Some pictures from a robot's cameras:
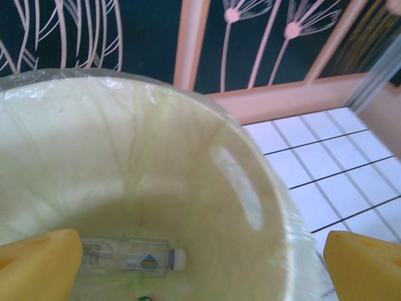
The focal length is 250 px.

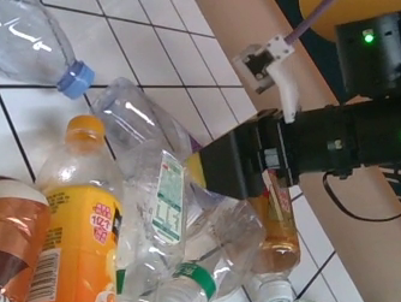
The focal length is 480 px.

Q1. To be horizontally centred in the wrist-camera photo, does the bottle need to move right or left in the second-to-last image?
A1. right

